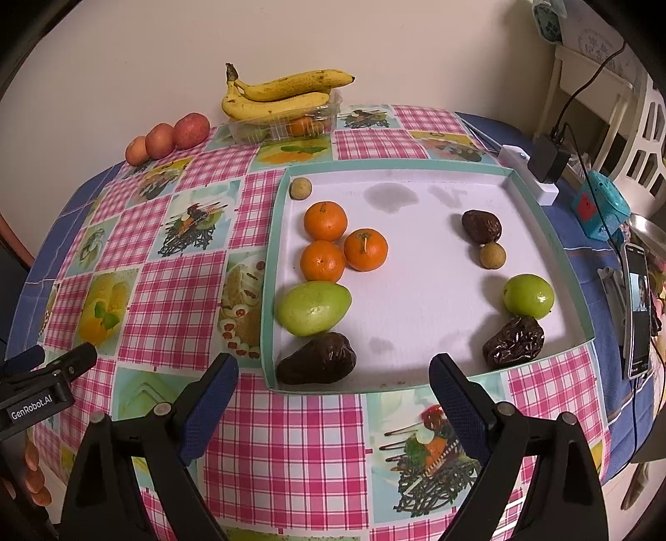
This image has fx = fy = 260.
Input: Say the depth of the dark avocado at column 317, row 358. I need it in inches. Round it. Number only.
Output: 6
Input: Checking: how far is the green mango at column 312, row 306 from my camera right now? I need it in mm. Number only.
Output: 174
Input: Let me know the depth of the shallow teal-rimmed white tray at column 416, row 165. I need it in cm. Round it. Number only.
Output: 26
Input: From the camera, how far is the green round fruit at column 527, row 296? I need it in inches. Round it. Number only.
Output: 6
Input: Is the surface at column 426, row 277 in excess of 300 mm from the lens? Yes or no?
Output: no
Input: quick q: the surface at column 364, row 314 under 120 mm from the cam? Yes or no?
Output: no
